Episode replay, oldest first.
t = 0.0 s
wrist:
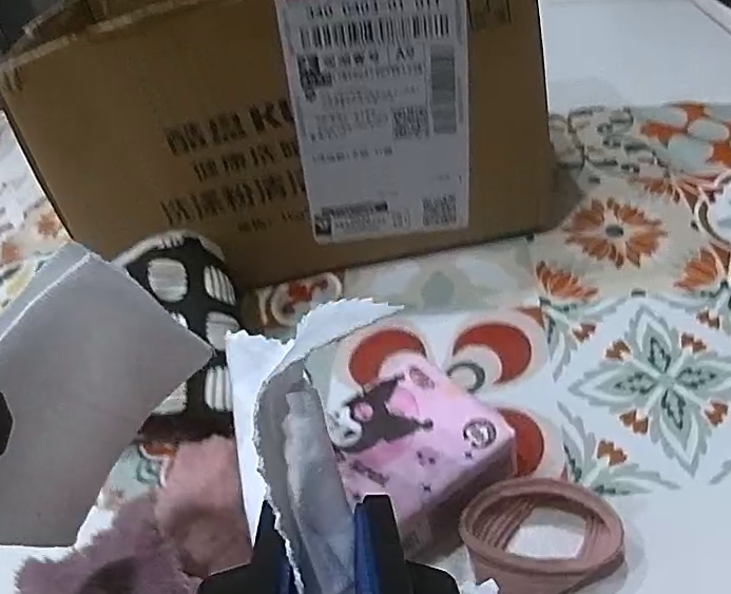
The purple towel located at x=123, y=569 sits 16.5 cm from the camera.
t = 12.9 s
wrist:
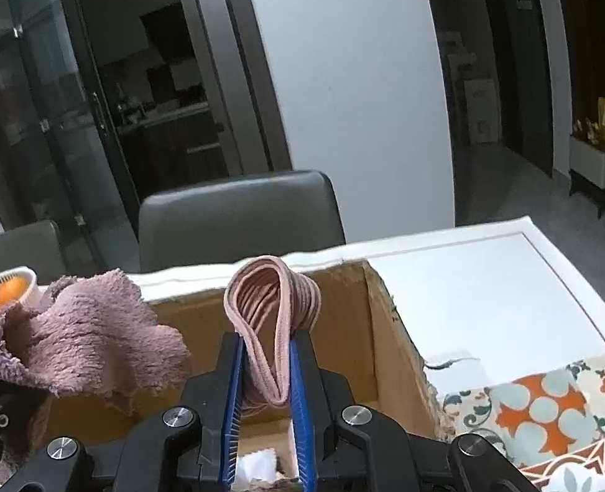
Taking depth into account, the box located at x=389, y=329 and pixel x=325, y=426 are 13.7 cm apart.
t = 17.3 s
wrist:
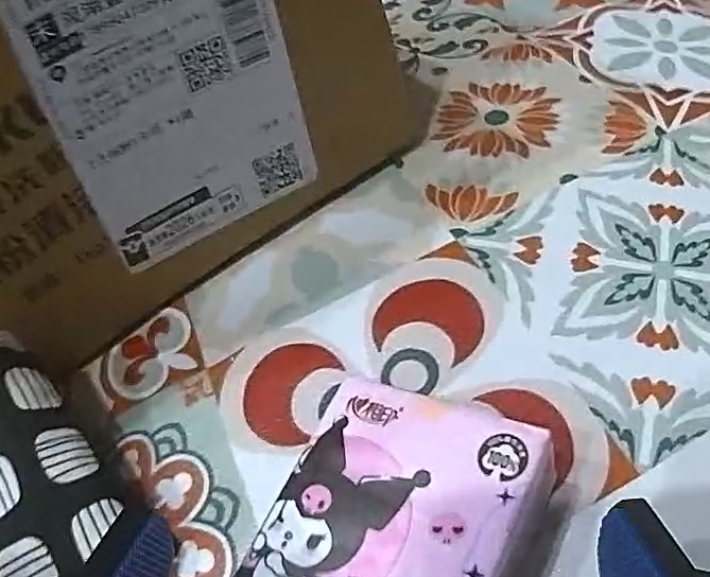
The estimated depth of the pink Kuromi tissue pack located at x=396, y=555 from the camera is 12.1 cm.
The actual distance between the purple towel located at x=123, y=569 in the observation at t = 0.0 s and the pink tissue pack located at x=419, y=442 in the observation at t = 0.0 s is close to 9.9 cm.
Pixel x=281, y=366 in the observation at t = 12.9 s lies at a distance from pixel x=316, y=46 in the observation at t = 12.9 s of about 123.9 cm.
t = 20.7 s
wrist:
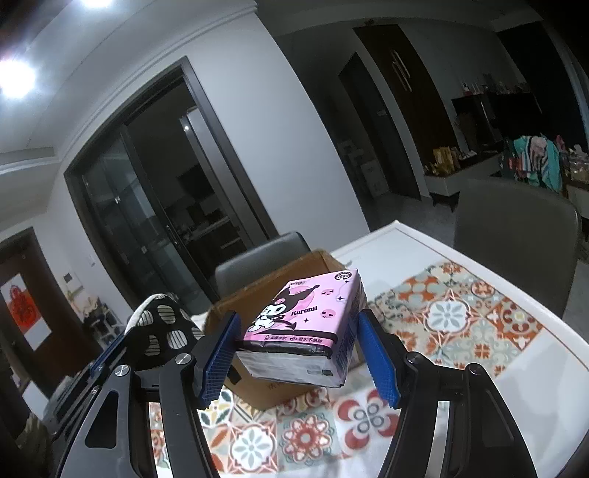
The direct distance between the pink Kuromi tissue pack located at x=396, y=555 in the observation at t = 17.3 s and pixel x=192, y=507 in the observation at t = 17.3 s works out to 7.5 cm.
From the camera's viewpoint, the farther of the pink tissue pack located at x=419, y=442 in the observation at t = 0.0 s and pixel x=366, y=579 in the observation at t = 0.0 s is the pink tissue pack located at x=419, y=442 in the observation at t = 0.0 s.
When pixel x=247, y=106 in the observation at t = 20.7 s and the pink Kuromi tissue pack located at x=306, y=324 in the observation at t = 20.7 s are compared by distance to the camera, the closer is the pink Kuromi tissue pack located at x=306, y=324 in the observation at t = 20.7 s.
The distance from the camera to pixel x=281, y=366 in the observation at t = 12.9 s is 11.6 cm.
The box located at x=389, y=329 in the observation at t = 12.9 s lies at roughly 20.5 cm from the camera.
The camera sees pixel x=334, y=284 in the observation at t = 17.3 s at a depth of 21.2 cm.
